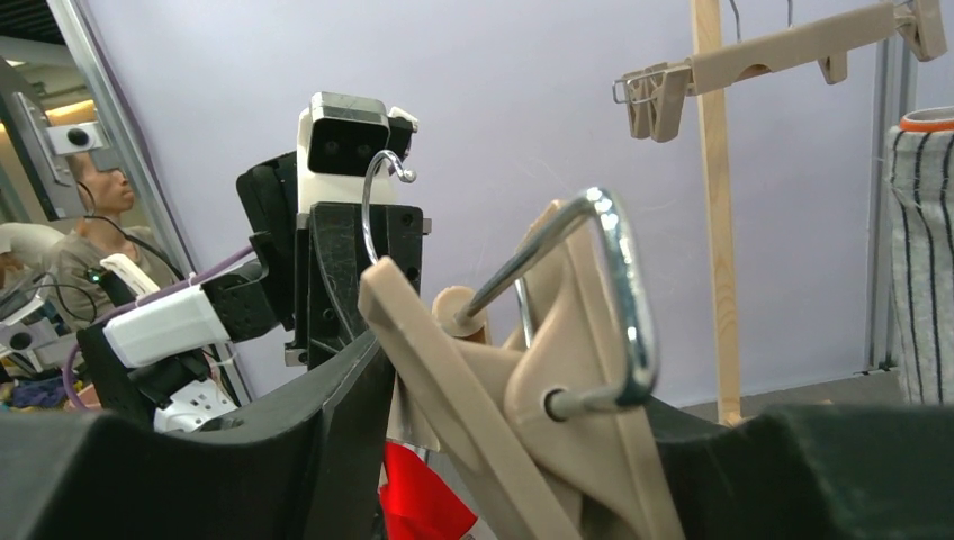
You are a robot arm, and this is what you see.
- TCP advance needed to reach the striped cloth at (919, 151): 1.6 inches.
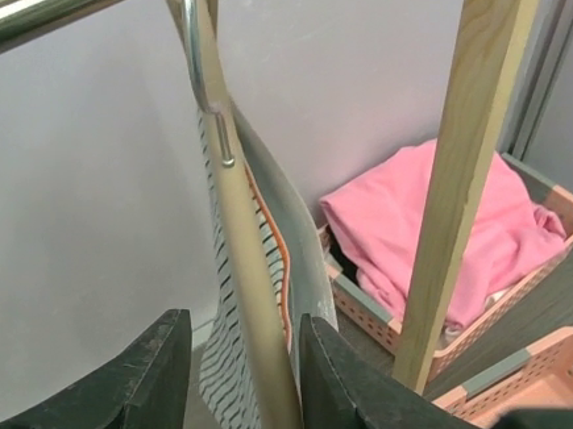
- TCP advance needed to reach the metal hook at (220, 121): 2.6 inches.
